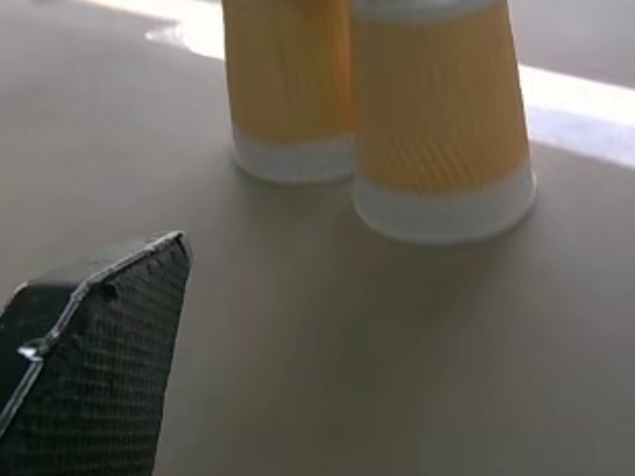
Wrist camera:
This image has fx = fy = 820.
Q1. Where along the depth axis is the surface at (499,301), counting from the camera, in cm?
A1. The camera is 25.8 centimetres from the surface at (499,301).

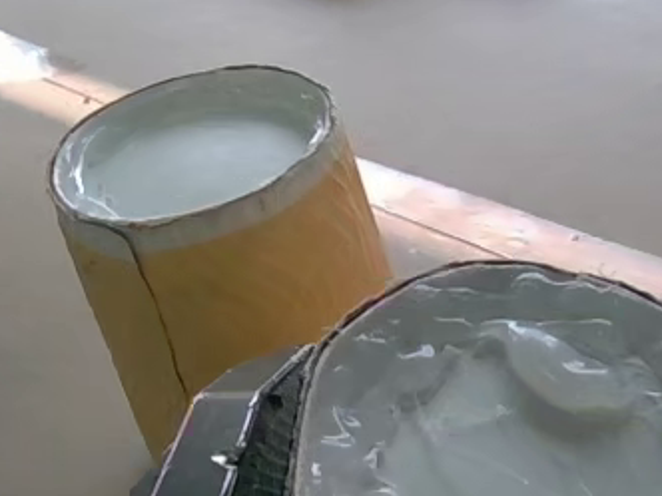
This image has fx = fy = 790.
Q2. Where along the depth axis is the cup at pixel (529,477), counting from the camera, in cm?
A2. The camera is 7.8 centimetres from the cup at pixel (529,477).

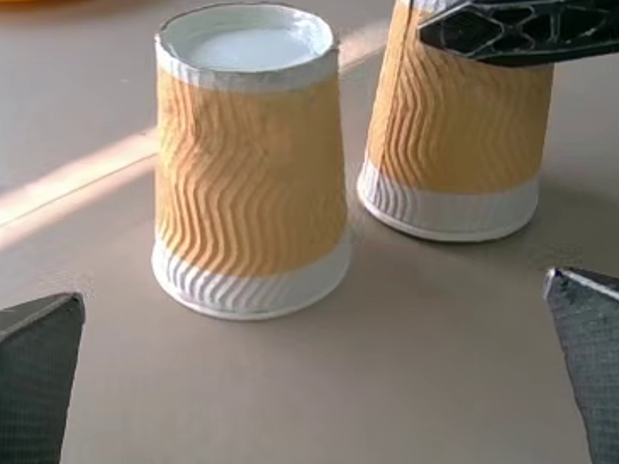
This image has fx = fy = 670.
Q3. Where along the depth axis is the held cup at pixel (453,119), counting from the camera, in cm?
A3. The camera is 25.0 centimetres from the held cup at pixel (453,119).

